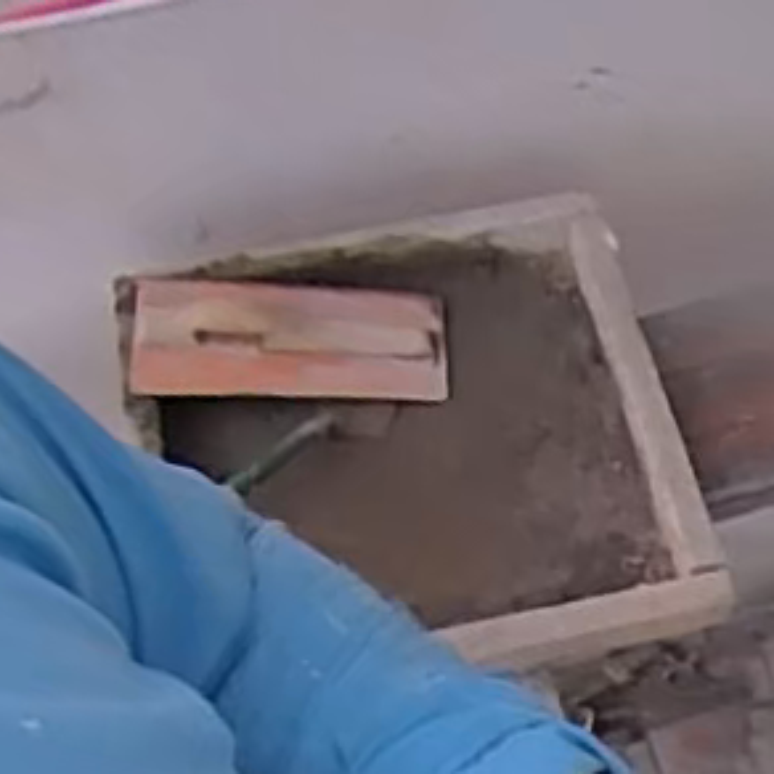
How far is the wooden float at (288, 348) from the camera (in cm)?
174.5
